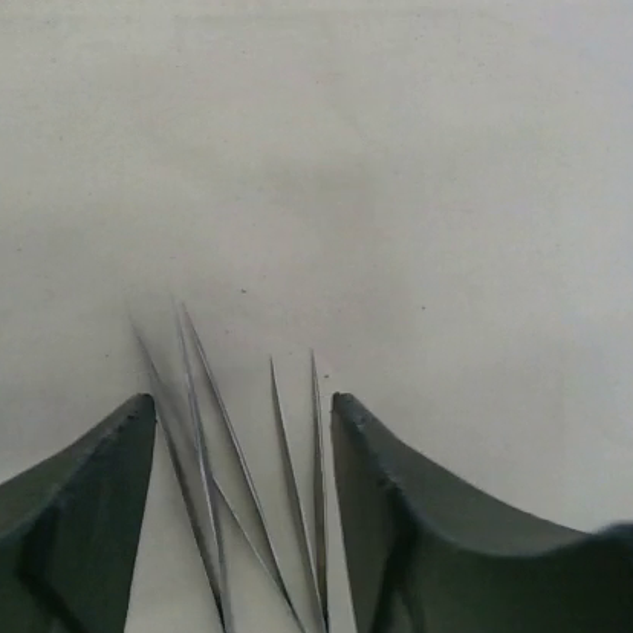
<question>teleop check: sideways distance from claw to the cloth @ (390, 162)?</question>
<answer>right 5.1 centimetres</answer>
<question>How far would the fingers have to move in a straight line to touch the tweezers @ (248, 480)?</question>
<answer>~7.4 centimetres</answer>
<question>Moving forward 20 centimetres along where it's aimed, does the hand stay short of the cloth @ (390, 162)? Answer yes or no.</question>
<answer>no</answer>
